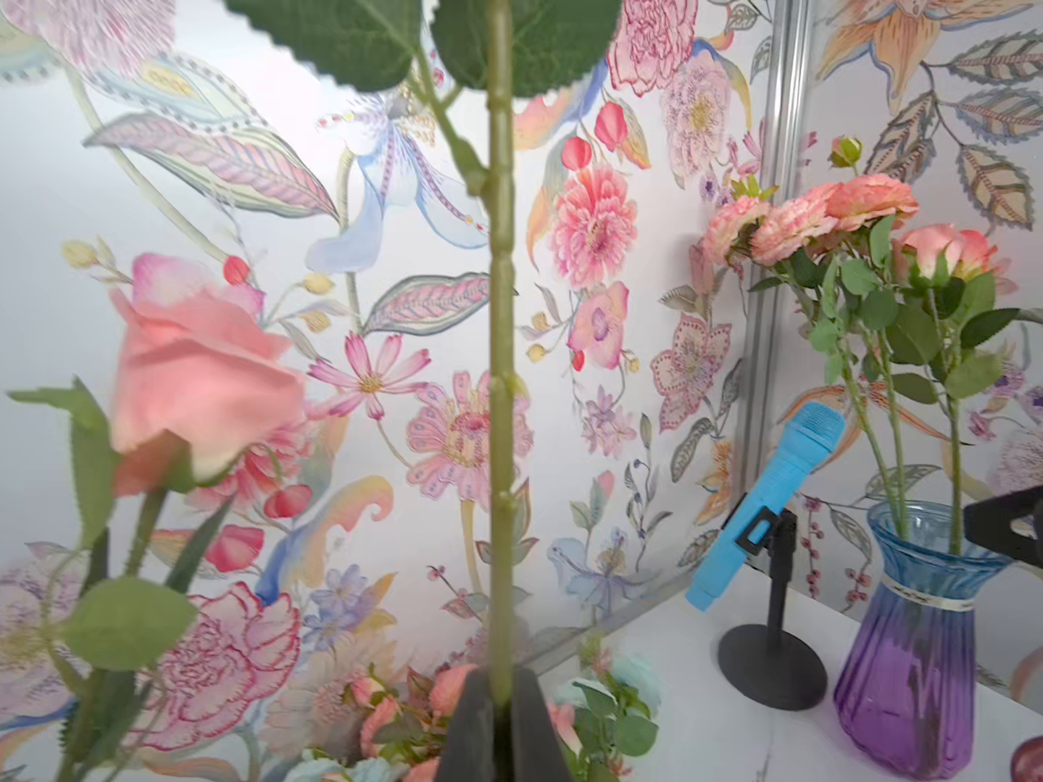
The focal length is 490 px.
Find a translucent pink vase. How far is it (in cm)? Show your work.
Location: (904, 690)
Endpoints: (894, 771), (945, 505)
Size in the image = sqrt((945 - 894)^2 + (771 - 505)^2) = 271 px
Actual size ≈ 23.4 cm
Distance = focal length * actual size / size in the image = 490 * 23.4 / 271 = 42.3 cm
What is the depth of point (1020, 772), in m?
0.236
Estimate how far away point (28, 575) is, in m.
0.337
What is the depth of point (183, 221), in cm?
34.3
